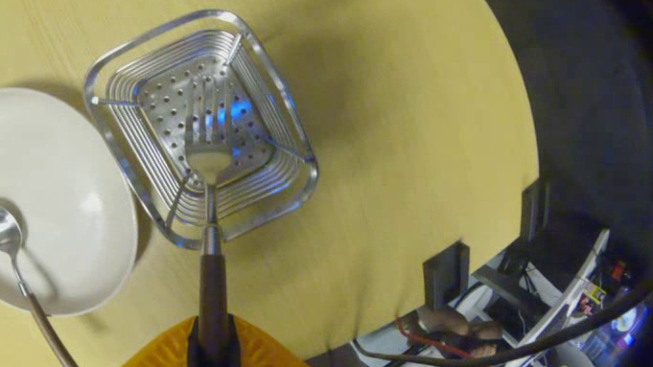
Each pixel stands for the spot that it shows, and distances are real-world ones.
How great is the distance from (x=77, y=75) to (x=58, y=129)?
0.166 ft

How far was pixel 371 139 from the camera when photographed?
0.856 ft

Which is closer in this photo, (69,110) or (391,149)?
(69,110)

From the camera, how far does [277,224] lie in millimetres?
246

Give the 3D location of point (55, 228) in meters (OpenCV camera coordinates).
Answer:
(-0.207, 0.038, 0.175)

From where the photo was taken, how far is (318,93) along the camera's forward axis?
9.33 inches

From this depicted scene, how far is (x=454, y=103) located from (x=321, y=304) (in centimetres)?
25.7

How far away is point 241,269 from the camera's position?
0.24 meters

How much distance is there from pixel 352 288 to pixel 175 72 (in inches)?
10.29

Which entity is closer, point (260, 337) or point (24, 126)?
point (260, 337)

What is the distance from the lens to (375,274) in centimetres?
29.4

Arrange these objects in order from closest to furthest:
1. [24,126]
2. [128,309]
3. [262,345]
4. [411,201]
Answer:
[262,345]
[24,126]
[128,309]
[411,201]

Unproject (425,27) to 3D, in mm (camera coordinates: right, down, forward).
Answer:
(112, -172, 264)

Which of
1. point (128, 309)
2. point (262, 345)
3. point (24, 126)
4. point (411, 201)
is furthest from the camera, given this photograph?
point (411, 201)

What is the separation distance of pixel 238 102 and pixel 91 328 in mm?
273

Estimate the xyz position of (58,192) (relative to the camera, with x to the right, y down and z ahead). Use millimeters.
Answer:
(-196, 4, 171)

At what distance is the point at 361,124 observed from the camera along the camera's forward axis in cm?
25.5

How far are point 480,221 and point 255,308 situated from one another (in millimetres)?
271

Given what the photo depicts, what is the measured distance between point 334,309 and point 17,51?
39.4 centimetres

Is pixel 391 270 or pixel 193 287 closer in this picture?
pixel 193 287

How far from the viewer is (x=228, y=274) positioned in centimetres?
24.0

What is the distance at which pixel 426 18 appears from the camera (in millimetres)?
264

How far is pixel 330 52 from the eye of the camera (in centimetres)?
23.4
